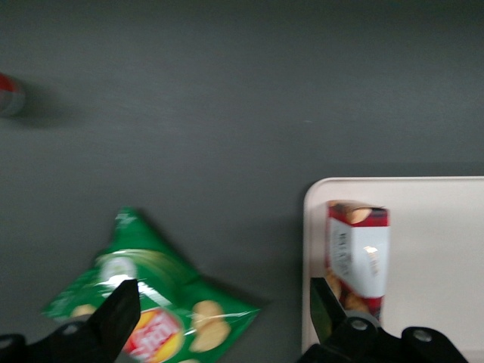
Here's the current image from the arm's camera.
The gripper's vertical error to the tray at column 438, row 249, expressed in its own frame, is 3 in down.
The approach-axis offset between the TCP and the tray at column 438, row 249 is 9 in.
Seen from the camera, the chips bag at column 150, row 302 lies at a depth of 12 in.
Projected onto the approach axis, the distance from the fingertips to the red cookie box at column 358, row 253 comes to 5 in.
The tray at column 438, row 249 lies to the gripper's right.
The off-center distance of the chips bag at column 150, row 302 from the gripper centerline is 3 in left.
